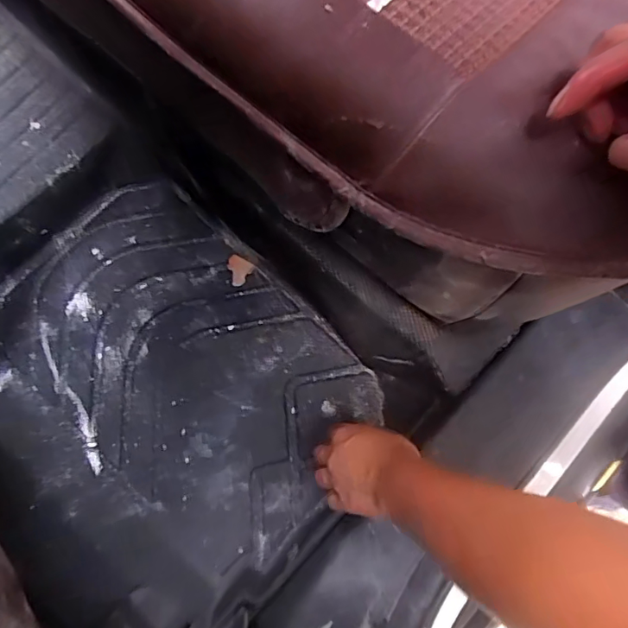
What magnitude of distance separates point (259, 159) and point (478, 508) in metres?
0.262

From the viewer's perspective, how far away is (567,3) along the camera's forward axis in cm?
30.9

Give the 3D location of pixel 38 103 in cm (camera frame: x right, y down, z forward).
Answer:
(-33.1, -25.3, 62.5)

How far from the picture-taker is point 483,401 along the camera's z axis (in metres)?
0.508

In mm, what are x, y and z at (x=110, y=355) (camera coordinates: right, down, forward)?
(-251, 51, 636)

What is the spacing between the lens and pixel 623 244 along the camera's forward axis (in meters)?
0.269

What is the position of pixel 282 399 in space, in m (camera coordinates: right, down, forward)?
(-0.039, 0.106, 0.637)

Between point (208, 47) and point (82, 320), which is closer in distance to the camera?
point (208, 47)

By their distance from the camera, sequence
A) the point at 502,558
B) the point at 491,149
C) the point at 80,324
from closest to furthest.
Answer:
1. the point at 502,558
2. the point at 491,149
3. the point at 80,324

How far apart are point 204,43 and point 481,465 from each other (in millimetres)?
415

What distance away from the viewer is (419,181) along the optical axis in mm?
275

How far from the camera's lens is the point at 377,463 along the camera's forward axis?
423 millimetres

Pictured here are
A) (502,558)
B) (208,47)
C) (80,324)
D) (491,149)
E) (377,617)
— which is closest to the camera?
(502,558)

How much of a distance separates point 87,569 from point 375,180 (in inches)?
19.72

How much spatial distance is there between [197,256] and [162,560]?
36.1 centimetres

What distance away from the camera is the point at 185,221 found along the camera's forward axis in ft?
2.204

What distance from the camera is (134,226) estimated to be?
0.659 meters

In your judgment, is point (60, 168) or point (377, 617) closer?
point (377, 617)

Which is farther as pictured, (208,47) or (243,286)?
(243,286)

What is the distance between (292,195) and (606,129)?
19.0 cm

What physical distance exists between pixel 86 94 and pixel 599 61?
1.898ft

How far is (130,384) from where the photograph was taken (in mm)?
629

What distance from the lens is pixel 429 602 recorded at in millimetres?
461
